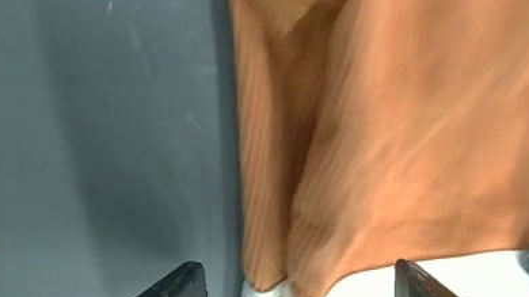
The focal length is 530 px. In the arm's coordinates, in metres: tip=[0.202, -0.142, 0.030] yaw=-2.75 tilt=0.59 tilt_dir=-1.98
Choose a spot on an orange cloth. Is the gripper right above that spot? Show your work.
Orange cloth: pixel (448, 38)
Spot straight below the gripper: (289, 263)
Offset right in the image ≈ 0.050 m
Offset up in the image ≈ 0.058 m
Image right, in the arm's axes = (cos(yaw), sin(yaw)) = (cos(-2.75), sin(-2.75)) = (-0.924, -0.382)
Image up, in the arm's axes = (-sin(yaw), cos(yaw)) = (0.382, -0.924)
Move = offset right × image right + offset up × image up = 0.050 × (-0.924, -0.382) + 0.058 × (0.382, -0.924) = (-0.024, -0.073) m
Target = tip + move = (0.202, -0.142) + (-0.024, -0.073) = (0.178, -0.215) m
Distance to move = √((-0.024)² + (-0.073)²) = 0.077 m
Lined up (within 0.02 m)? 0.077 ≥ 0.02, so no
